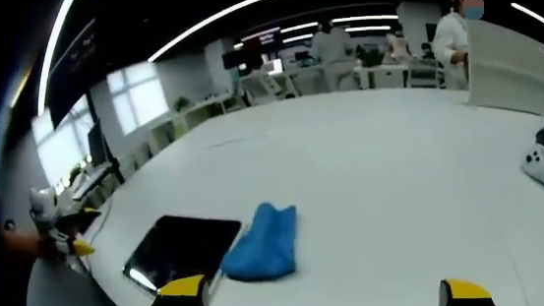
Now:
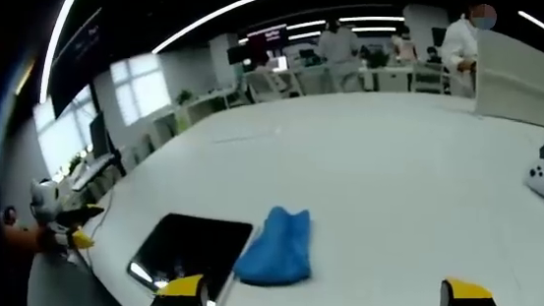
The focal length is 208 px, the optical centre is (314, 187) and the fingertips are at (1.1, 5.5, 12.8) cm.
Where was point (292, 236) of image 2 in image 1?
[279, 231]
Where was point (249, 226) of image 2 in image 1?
[238, 224]
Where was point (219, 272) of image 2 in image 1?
[208, 269]
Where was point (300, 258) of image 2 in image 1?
[286, 252]
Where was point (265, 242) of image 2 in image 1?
[252, 238]
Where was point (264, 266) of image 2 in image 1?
[250, 261]
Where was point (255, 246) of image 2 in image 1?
[242, 242]
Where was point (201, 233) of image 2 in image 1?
[192, 233]
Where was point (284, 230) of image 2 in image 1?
[271, 226]
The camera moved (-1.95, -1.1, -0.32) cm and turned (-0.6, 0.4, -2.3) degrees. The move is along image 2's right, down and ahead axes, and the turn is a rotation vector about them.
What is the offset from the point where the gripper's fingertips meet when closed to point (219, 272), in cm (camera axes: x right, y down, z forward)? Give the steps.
In image 1: (208, 269)
Lens distortion: too large to triangulate
Depth by eye ≈ 22.7 cm
Right of the camera ≈ -12.0 cm
Down from the camera ≈ 10.6 cm
From the fingertips = (right, down, depth) - fingertips = (-12.0, 10.6, 22.7) - (1.1, 5.5, 12.8) = (-13.1, 5.1, 9.9) cm
Would the fingertips close on that exact spot? no
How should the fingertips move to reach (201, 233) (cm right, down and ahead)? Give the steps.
In image 1: (192, 233)
Lens distortion: too large to triangulate
Depth by eye ≈ 29.0 cm
Right of the camera ≈ -18.1 cm
Down from the camera ≈ 7.3 cm
From the fingertips = (right, down, depth) - fingertips = (-18.1, 7.3, 29.0) - (1.1, 5.5, 12.8) = (-19.2, 1.8, 16.2) cm
Would the fingertips close on that exact spot? no
